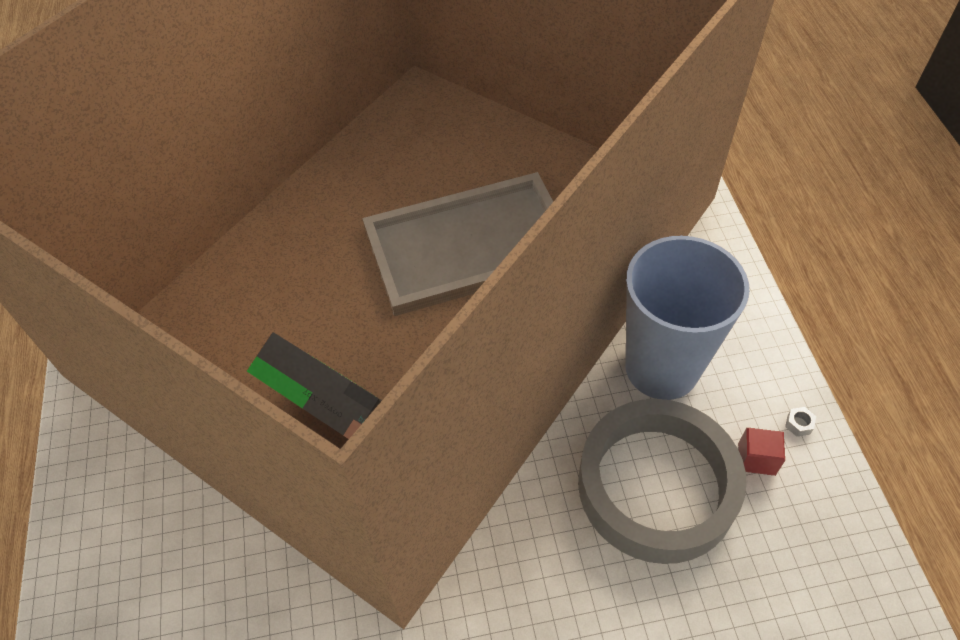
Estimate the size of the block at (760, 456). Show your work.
True span ≈ 2.8 cm
Edges: (759, 473), (764, 429)
Span in the image = √((764 - 759)² + (473 - 429)²) = 44 px
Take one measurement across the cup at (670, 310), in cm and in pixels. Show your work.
True span ≈ 10.7 cm
Edges: (628, 377), (714, 243)
Span in the image = √((714 - 628)² + (377 - 243)²) = 159 px
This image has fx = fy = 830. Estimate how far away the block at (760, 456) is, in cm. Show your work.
Distance from the camera = focal length · true span / span in the image = 830 · 2.8 / 44 = 52.8 cm
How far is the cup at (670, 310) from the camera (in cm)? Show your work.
Distance from the camera = focal length · true span / span in the image = 830 · 10.7 / 159 = 55.9 cm
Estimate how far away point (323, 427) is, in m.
0.546
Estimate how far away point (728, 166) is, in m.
1.606
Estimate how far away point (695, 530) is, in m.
0.479
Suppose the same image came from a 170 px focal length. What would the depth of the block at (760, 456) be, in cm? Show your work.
Distance from the camera = focal length · true span / span in the image = 170 · 2.8 / 44 = 10.8 cm
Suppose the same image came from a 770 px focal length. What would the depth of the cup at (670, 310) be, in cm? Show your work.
Distance from the camera = focal length · true span / span in the image = 770 · 10.7 / 159 = 51.8 cm
